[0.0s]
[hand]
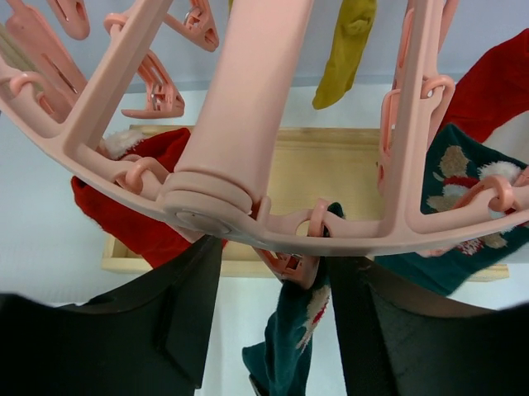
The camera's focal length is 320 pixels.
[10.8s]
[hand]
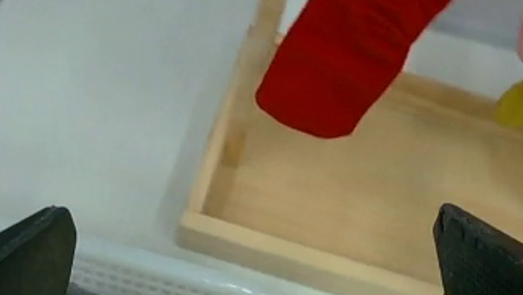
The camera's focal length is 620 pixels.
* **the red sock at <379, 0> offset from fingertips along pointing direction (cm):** 22.4
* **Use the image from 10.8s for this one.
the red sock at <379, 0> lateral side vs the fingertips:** right
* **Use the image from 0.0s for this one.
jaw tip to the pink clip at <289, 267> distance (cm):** 1.7
